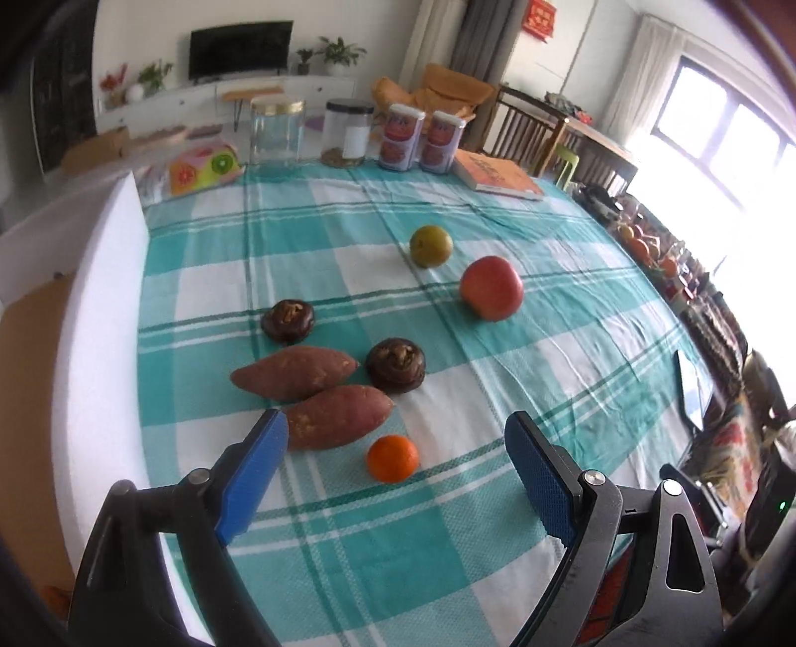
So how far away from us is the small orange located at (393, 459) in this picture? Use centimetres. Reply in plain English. Close to 19.0 centimeters.
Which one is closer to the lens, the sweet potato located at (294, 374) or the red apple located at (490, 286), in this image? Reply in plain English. The sweet potato is in front.
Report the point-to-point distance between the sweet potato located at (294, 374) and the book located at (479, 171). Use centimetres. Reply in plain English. About 54.2 centimeters, straight-line.
